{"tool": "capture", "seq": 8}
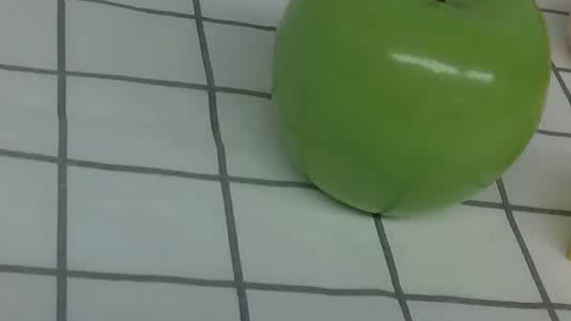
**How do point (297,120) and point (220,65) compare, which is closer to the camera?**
point (297,120)

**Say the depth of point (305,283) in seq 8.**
26 cm

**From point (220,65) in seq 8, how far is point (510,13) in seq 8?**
10 cm

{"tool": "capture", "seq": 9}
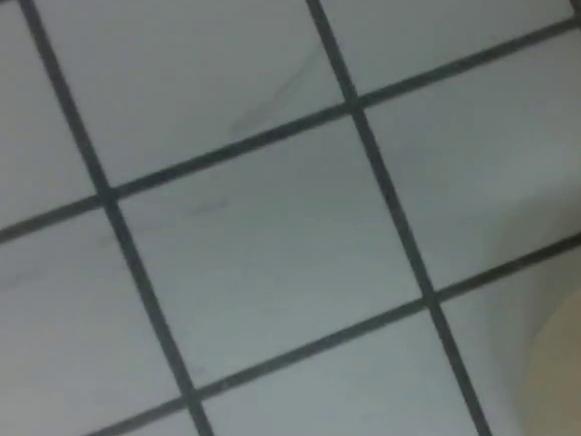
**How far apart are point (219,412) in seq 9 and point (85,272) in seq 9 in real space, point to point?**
4 cm

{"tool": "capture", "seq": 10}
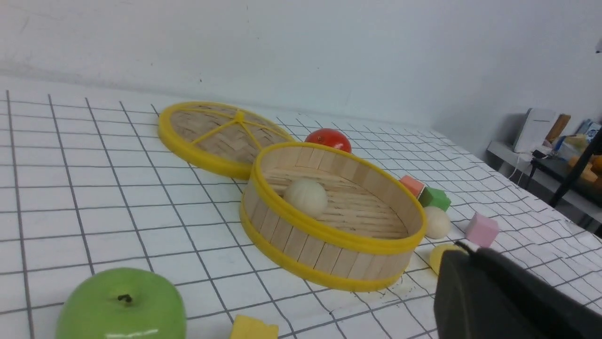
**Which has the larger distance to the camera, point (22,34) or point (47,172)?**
point (22,34)

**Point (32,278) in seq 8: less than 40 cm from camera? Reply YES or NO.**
YES

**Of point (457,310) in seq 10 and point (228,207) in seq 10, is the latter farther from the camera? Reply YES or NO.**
YES

